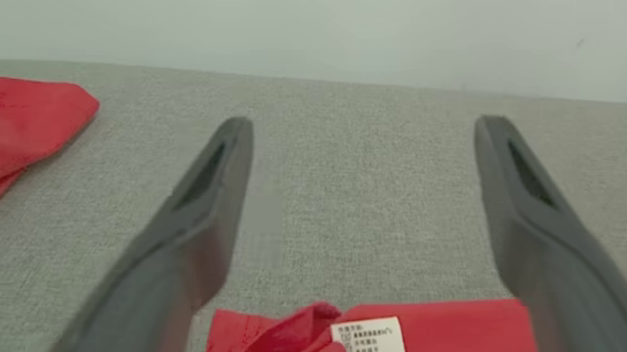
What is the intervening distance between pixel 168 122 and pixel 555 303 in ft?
0.974

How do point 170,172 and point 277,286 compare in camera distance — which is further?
point 170,172

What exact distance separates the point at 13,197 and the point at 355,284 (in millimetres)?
167

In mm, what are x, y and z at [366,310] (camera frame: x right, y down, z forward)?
(19, 47, 210)

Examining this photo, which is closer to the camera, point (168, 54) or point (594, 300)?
point (594, 300)

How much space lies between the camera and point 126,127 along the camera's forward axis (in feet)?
1.097

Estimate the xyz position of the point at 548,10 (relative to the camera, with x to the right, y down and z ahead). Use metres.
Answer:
(0.234, -0.164, 0.529)

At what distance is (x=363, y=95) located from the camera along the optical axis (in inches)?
15.65

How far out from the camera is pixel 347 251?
10.17 inches

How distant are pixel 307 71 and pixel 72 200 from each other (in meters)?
0.329

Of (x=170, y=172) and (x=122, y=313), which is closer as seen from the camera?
(x=122, y=313)

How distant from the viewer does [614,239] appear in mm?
275

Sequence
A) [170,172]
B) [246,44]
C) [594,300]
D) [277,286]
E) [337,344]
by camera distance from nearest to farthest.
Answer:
1. [594,300]
2. [337,344]
3. [277,286]
4. [170,172]
5. [246,44]

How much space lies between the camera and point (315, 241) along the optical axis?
0.262 m

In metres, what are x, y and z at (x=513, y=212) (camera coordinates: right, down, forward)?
(0.030, 0.005, 0.083)

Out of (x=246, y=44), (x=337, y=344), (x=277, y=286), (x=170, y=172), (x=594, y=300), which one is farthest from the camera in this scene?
(x=246, y=44)

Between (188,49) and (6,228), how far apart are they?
0.327 meters

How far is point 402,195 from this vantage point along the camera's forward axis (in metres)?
0.294

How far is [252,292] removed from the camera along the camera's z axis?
0.238 meters

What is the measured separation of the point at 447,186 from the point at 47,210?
0.196 metres

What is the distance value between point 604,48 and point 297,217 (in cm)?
44.2

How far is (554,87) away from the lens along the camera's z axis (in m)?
0.577

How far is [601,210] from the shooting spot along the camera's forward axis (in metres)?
0.293
